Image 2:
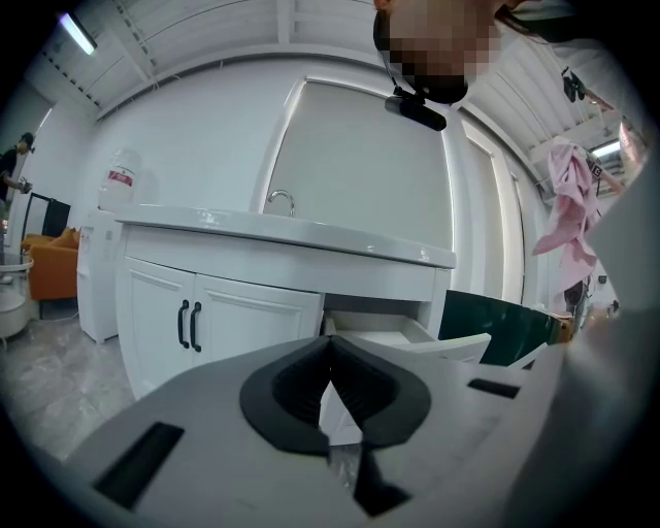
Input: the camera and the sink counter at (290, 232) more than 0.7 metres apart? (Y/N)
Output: N
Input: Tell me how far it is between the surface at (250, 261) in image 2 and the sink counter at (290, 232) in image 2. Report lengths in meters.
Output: They're about 0.107 metres apart.
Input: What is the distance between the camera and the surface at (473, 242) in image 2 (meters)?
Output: Close to 0.954 metres.
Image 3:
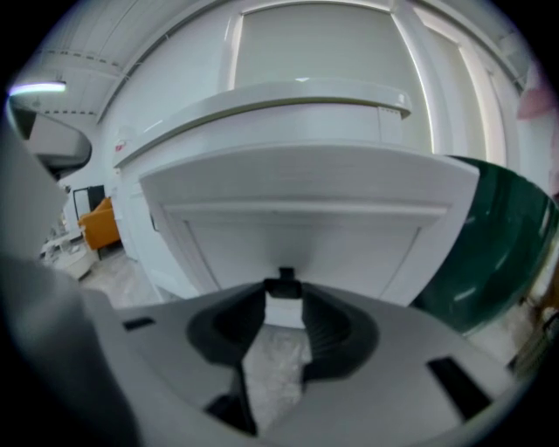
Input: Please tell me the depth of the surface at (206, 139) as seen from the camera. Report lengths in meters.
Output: Roughly 0.243 metres.
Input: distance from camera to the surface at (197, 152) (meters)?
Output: Depth: 0.257 metres.
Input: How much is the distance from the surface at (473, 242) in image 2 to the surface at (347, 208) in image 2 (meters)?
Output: About 1.029 metres.
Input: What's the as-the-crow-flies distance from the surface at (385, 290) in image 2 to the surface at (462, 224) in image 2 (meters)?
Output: Around 1.262 metres, point to point.
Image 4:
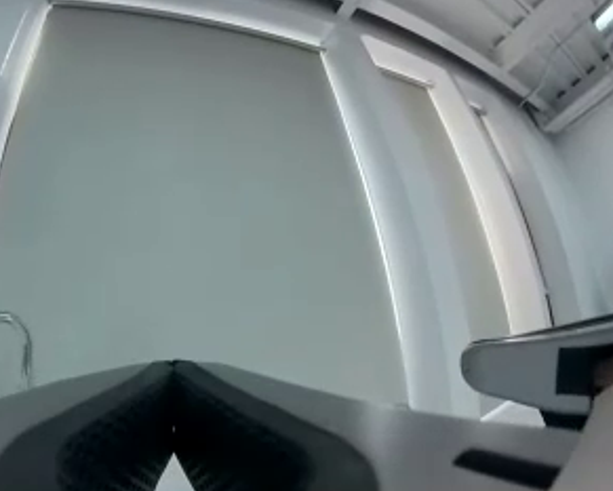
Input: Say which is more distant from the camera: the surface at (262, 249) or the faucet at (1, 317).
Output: The surface at (262, 249) sits farther back.
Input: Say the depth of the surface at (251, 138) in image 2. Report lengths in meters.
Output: Estimated at 0.792 metres.
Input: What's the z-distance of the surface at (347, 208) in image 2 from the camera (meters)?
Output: Around 1.027 metres.
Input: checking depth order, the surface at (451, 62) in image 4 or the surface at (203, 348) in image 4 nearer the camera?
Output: The surface at (203, 348) in image 4, by the look of it.
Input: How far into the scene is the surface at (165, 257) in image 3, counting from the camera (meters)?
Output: 0.406 metres, roughly.
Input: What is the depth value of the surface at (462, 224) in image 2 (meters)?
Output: It's 1.047 metres away.
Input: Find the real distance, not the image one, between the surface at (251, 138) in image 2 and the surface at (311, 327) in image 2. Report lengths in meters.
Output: Estimated: 1.156 metres.
